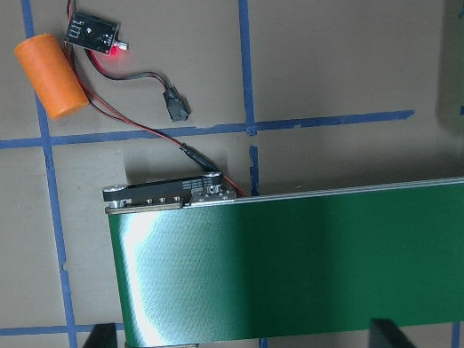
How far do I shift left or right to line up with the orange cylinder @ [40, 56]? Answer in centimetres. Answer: left: 19.1cm
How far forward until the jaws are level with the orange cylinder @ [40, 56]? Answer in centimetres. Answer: 29.5cm
